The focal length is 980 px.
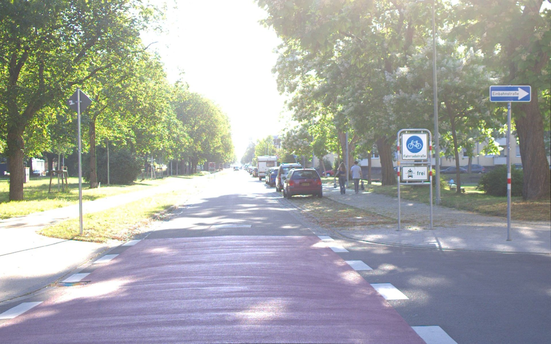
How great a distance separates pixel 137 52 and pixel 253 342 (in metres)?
29.8

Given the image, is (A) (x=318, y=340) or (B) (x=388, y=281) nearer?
(A) (x=318, y=340)

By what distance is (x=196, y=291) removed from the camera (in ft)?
39.1

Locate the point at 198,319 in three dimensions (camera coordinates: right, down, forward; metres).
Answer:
(-0.73, 1.47, 9.62)

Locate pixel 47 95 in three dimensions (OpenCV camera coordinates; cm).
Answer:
(-842, -272, 3662)

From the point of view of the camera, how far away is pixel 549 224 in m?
22.4

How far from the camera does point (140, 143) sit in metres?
77.8

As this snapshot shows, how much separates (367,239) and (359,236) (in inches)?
27.0

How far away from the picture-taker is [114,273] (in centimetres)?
1472

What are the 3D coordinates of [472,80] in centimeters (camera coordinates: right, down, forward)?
(789, -346, 3894)

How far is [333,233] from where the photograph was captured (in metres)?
22.1

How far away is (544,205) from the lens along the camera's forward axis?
27080mm

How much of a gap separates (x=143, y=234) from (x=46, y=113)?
16.3 meters

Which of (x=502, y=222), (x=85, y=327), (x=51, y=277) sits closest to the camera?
(x=85, y=327)

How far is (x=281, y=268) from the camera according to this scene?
14.3m

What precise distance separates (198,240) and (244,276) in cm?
696

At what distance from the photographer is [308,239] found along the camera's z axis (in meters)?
20.0

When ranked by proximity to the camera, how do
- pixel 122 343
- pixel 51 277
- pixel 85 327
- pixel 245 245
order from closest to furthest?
pixel 122 343 → pixel 85 327 → pixel 51 277 → pixel 245 245

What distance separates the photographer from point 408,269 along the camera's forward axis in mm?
13787

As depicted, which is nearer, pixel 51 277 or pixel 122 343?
pixel 122 343

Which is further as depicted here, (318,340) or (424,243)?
(424,243)

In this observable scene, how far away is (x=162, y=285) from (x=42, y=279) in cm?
215

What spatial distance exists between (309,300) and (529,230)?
11429 millimetres
